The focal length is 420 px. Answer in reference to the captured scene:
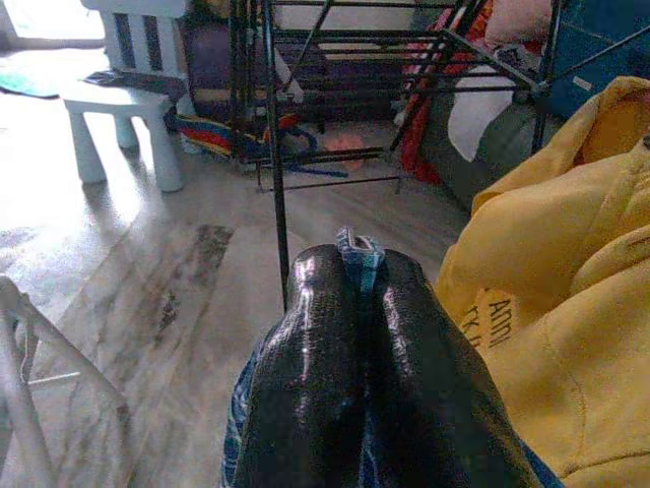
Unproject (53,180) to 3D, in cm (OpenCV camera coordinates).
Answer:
(-80.2, -18.2, 119.7)

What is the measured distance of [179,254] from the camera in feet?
3.422

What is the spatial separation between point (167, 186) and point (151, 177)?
10.3 cm

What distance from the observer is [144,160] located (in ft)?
4.338

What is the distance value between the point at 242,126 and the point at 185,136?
8.02 inches

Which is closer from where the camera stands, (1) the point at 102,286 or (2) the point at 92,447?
(2) the point at 92,447

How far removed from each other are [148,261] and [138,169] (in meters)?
0.411

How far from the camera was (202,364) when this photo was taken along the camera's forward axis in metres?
0.833

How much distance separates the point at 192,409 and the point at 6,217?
2.488 ft

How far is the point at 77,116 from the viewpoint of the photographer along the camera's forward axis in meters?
1.083

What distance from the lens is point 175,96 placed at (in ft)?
3.786

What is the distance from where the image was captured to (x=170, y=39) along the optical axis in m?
1.157

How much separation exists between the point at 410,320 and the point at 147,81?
1.299 metres

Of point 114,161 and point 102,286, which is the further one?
point 114,161

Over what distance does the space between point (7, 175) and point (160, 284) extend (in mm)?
648

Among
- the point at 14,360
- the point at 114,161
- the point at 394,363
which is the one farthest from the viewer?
the point at 114,161

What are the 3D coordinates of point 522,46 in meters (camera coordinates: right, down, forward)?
(0.502, -0.510, 1.066)

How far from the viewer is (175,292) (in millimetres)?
956

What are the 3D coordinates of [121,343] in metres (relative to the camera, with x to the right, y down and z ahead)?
(-0.427, 0.206, 0.847)

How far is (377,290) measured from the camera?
0.251 ft

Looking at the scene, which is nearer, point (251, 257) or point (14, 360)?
point (14, 360)

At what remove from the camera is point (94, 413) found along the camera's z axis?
29.21 inches

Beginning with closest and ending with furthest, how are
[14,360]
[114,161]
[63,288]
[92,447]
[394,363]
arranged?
[394,363] < [14,360] < [92,447] < [63,288] < [114,161]
